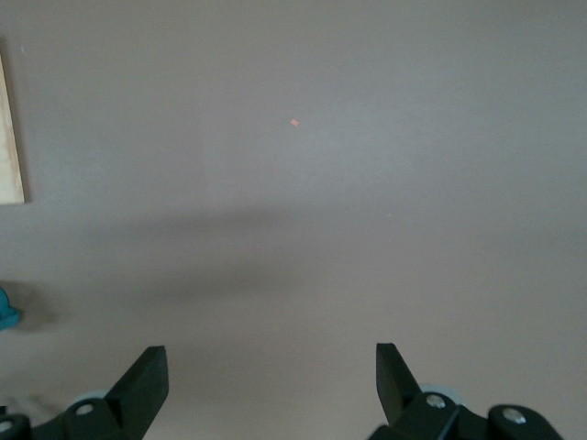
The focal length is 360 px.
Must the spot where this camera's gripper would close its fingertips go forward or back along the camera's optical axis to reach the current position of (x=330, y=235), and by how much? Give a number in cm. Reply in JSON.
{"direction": "forward", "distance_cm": 37.2}

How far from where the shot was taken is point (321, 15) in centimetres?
49.7

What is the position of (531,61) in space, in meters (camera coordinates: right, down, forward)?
(0.337, -0.229, 0.503)

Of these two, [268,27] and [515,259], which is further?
[515,259]

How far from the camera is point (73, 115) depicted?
516 millimetres

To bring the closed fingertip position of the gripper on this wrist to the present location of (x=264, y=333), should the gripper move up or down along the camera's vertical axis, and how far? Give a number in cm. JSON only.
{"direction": "down", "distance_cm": 11.6}

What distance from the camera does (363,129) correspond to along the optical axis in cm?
51.6

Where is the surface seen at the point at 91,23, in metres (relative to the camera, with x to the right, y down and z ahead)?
(-0.291, -0.282, 0.500)

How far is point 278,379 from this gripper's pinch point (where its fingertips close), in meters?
0.446

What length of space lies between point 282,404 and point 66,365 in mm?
353

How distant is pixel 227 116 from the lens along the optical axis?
1.690 ft

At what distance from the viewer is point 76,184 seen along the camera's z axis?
529mm

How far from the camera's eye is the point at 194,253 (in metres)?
0.541

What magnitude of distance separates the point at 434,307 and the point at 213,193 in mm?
381

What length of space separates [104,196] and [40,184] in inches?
3.82

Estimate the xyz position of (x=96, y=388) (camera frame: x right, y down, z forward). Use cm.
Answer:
(-32.3, 27.1, 57.0)

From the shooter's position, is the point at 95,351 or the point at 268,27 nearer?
the point at 268,27

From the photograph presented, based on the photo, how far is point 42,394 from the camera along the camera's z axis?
57.1cm

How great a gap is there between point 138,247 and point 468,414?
1.722 feet

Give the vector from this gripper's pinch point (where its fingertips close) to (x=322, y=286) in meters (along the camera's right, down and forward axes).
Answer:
(0.052, 0.040, 0.382)

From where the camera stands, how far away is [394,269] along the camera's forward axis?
0.542 m

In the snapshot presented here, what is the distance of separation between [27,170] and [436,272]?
63.5 centimetres

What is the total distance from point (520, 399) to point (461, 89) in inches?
19.56

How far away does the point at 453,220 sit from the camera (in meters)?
0.532
